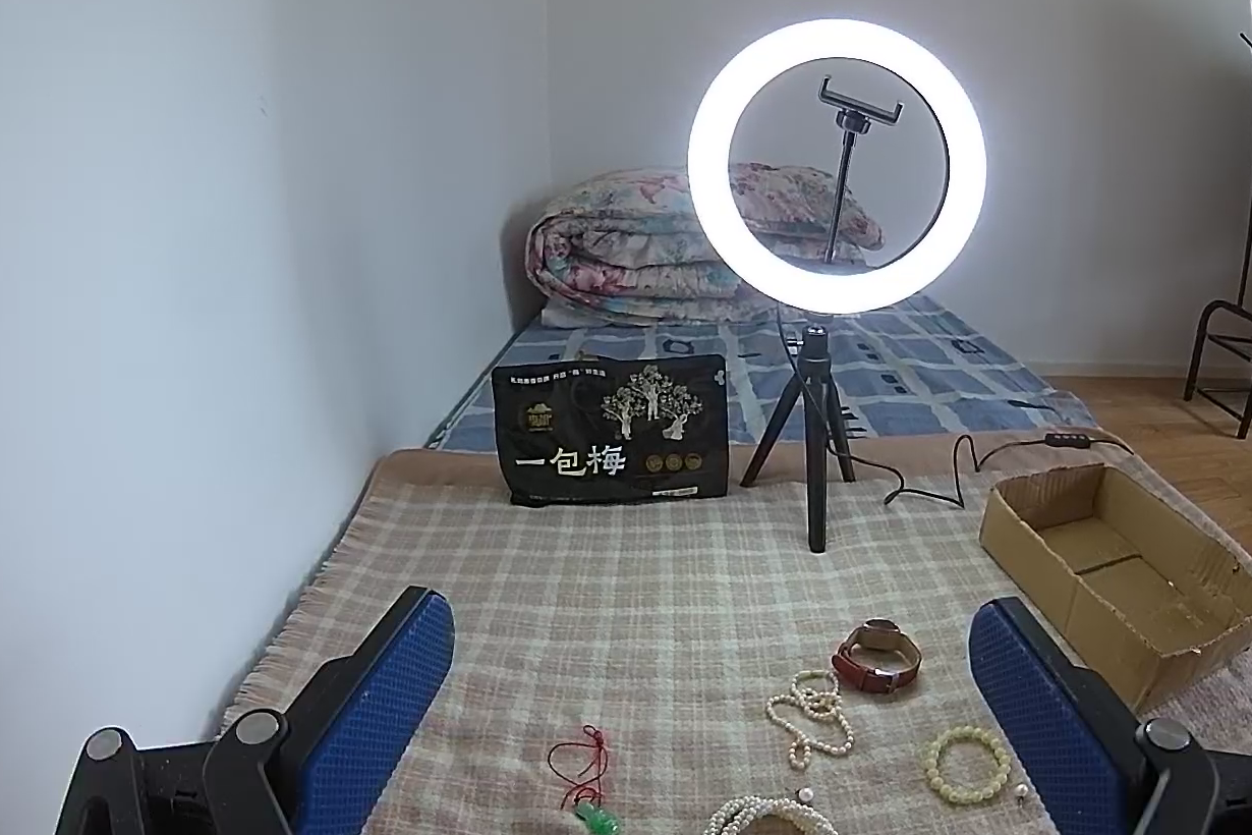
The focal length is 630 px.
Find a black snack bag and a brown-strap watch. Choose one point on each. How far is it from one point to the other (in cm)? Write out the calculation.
Black snack bag: pixel (581, 431), depth: about 61.4 cm
Brown-strap watch: pixel (875, 632), depth: about 43.5 cm
Gap across the image: about 28.9 cm
Depth gap = 61.4 - 43.5 = 17.9 cm
Distance = sqrt(gap across the image^2 + depth gap^2) = sqrt(28.9^2 + 17.9^2) = 34.0 cm
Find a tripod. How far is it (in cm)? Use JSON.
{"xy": [813, 385], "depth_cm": 57.5}
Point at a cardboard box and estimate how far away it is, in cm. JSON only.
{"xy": [1147, 596], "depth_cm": 44.5}
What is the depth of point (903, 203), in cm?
168.8
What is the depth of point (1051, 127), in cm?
156.7
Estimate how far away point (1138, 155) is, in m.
1.581
